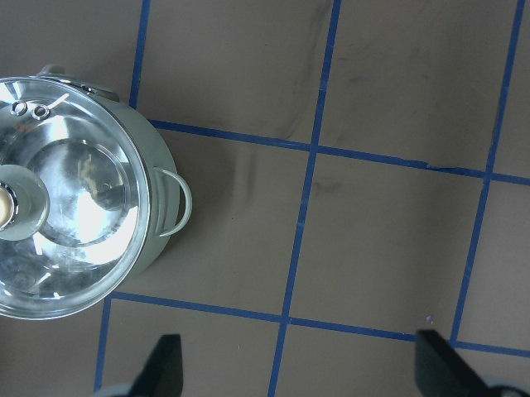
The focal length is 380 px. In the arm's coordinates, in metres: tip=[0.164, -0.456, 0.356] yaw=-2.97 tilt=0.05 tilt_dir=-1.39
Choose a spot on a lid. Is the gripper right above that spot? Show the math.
Lid: at (75, 207)
Going straight down, the gripper lands at: (277, 230)
Offset right in the image ~ -0.234 m
Offset up in the image ~ 0.040 m
Image right, in the arm's axes = (cos(yaw), sin(yaw)) = (cos(-2.97), sin(-2.97)) = (-0.985, -0.171)
Image up, in the arm's axes = (-sin(yaw), cos(yaw)) = (0.171, -0.985)
Move = offset right * image right + offset up * image up = -0.234 * (-0.985, -0.171) + 0.040 * (0.171, -0.985) = (0.237, 0.001) m
Target = tip + move = (0.164, -0.456) + (0.237, 0.001) = (0.401, -0.455) m
Length of the move = sqrt(0.237**2 + 0.001**2) = 0.237 m
Lined up (within 0.02 m)? 0.237 >= 0.02, so no
